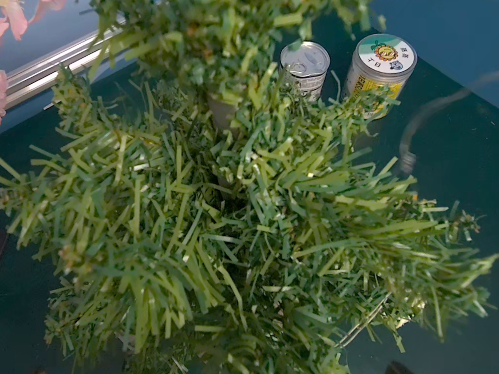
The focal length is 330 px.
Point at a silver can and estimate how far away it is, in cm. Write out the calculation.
Pixel: (385, 56)
Edge pixels: (352, 61), (409, 76)
Apparent size = √((409 − 352)² + (76 − 61)²) = 59 px
Actual size ≈ 7.9 cm
Depth = focal length × actual size / apparent size = 330 × 7.9 / 59 = 44.2 cm
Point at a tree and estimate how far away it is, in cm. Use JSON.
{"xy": [232, 246], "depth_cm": 11.8}
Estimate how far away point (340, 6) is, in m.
0.079
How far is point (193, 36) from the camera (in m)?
0.076
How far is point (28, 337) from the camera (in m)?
0.391
